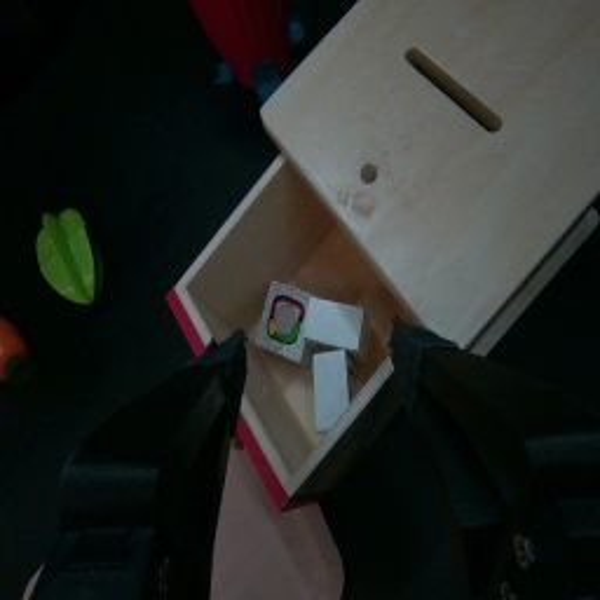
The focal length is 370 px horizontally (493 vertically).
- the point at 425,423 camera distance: 0.120 m
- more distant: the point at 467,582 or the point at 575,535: the point at 467,582
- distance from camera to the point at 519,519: 0.075 m
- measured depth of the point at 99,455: 0.073 m
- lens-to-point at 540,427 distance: 0.075 m
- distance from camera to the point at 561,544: 0.067 m
